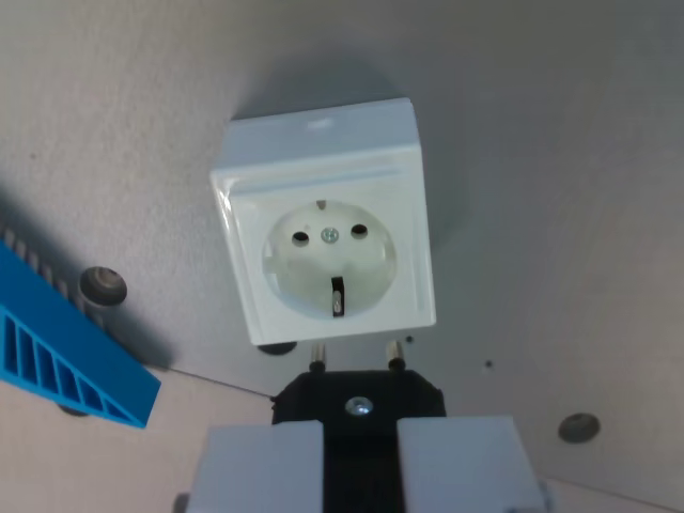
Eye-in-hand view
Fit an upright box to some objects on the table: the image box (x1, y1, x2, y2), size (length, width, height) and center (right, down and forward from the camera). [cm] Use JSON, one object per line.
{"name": "white power socket", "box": [212, 99, 436, 345], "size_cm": [6.1, 5.9, 5.2], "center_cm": [-0.3, -1.3, 21.3]}

